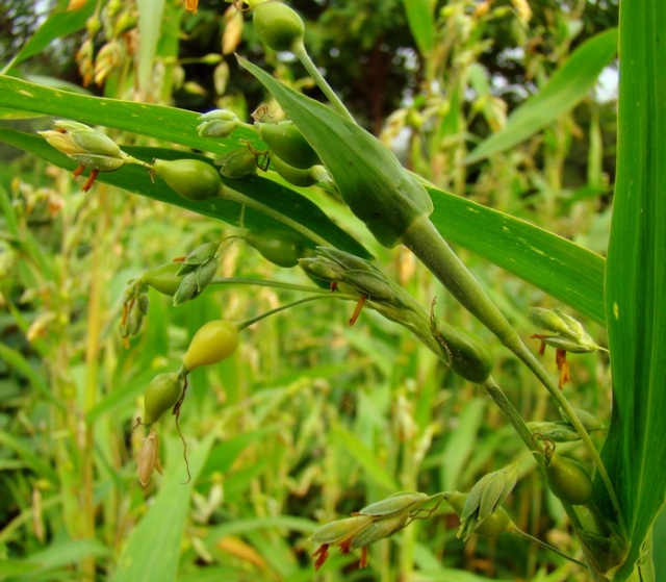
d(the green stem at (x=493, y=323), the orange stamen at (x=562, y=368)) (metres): 0.024
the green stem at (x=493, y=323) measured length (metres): 0.043
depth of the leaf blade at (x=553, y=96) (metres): 0.294
